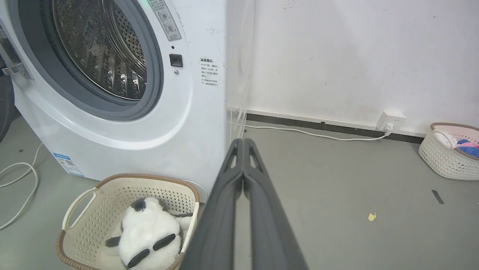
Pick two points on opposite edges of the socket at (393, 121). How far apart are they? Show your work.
True span: about 11.0 cm
Edges: (378, 119), (403, 123)
Span in pixels = sqrt((403 - 378)^2 + (123 - 119)^2) = 25 px
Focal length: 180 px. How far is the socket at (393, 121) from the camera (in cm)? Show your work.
Distance from the camera = focal length * true span / span in pixels = 180 * 11.0 / 25 = 79.2 cm
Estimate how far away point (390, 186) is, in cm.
71.0
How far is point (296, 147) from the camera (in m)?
0.861
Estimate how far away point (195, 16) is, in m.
0.267
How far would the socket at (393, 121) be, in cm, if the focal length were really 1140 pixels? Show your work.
Distance from the camera = focal length * true span / span in pixels = 1140 * 11.0 / 25 = 501.6 cm
